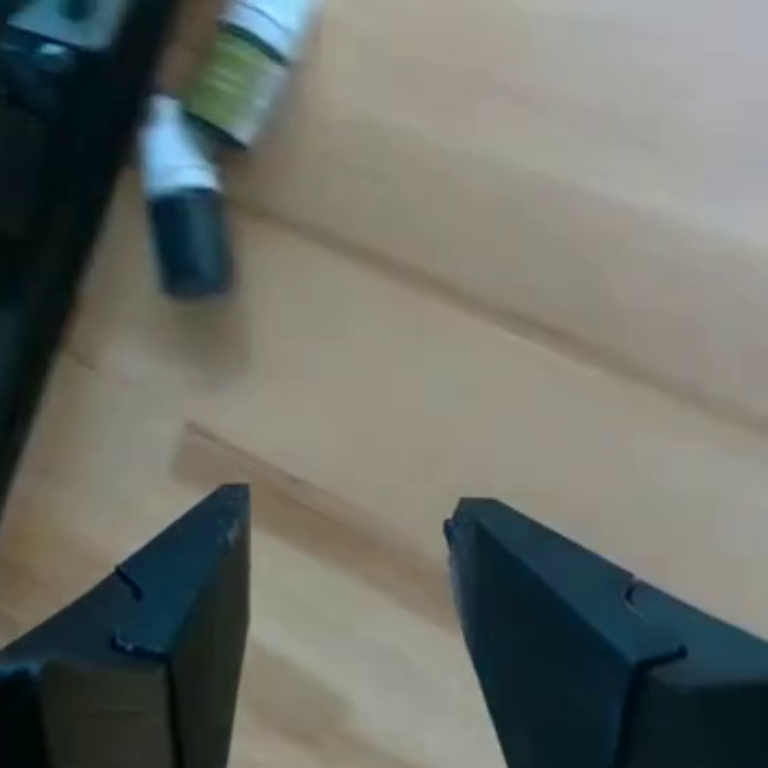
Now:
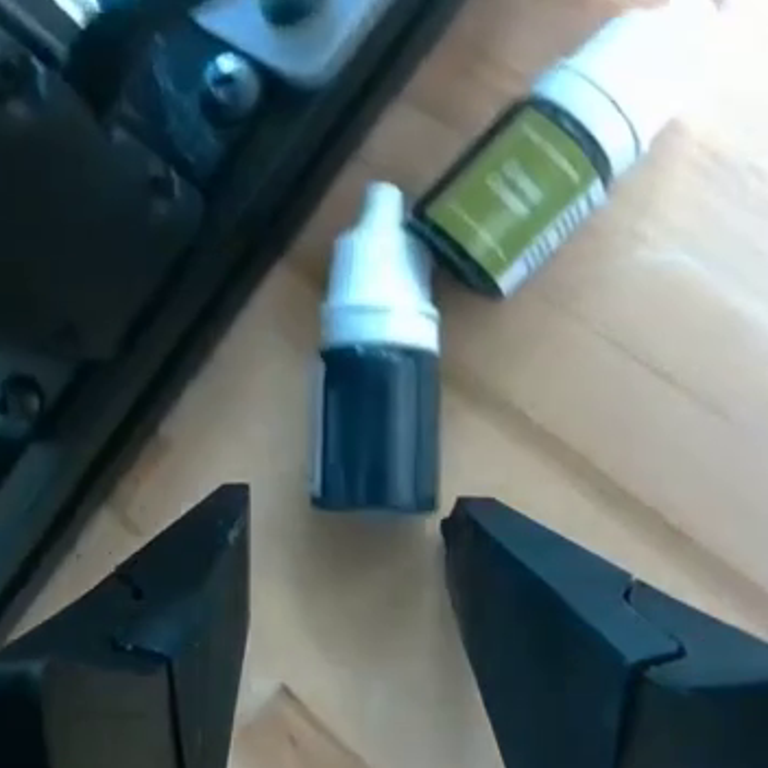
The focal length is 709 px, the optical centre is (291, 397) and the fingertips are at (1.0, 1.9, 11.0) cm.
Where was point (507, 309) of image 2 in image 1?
[256, 154]
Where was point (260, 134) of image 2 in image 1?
[88, 90]
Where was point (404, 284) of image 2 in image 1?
[185, 151]
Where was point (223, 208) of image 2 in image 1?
[76, 137]
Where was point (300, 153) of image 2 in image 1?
[118, 100]
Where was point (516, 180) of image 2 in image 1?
[222, 74]
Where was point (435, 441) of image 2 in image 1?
[226, 241]
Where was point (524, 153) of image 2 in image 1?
[222, 57]
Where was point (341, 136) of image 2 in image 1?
[142, 84]
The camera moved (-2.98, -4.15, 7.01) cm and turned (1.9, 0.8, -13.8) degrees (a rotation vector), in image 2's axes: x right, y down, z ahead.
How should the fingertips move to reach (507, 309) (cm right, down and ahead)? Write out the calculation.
In image 1: (256, 154)
Lens distortion: small
Corrected for the turn = (256, 154) rotated by (-1.9, -0.8, 13.8) degrees = (302, 177)
Disparity in x = 302 − 507 = -205 px
Pixels from centre = 302 − 291 = 11 px
Depth = (focal length × move right − pixels from centre × move ahead) / disparity = (709 × (-2.98) − 11 × 7.01) / (-205) = (-2112.82 − 77.11) / (-205) = -2189.93 / (-205) = 10.7 cm
Right of the camera = (x − centre x) × depth / focal length = (507 − 291) × 10.7 / 709 = 3.3 cm
Down from the camera = (y − centre y) × depth / focal length = (309 − 397) × 10.7 / 709 = -1.3 cm
From the fingertips = (right, down, depth) − fingertips = (3.3, -1.3, 10.7) − (1.0, 1.9, 11.0) = (2.3, -3.2, -0.3) cm
If I closed now, would that point be between the fingertips? no
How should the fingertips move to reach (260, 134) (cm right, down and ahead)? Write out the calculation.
In image 1: (88, 90)
Lens distortion: small
Corrected for the turn = (88, 90) rotated by (-1.9, -0.8, 13.8) degrees = (156, 76)
Disparity in x = 156 − 260 = -104 px
Pixels from centre = 156 − 291 = -135 px
Depth = (focal length × move right − pixels from centre × move ahead) / disparity = (709 × (-2.98) − (-135) × 7.01) / (-104) = (-2112.82 − (-946.35)) / (-104) = -1166.47 / (-104) = 11.2 cm
Right of the camera = (x − centre x) × depth / focal length = (260 − 291) × 11.2 / 709 = -0.5 cm
Down from the camera = (y − centre y) × depth / focal length = (134 − 397) × 11.2 / 709 = -4.2 cm
From the fingertips = (right, down, depth) − fingertips = (-0.5, -4.2, 11.2) − (1.0, 1.9, 11.0) = (-1.5, -6.1, 0.2) cm
If I closed now, would that point be between the fingertips? no
